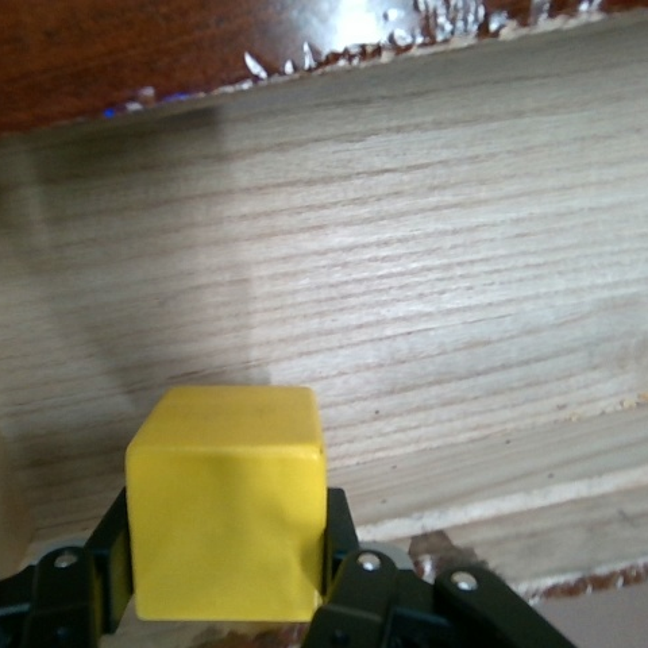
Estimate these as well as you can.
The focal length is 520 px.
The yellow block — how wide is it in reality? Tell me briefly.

4.8 cm

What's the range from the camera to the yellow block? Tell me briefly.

Around 12.6 cm.

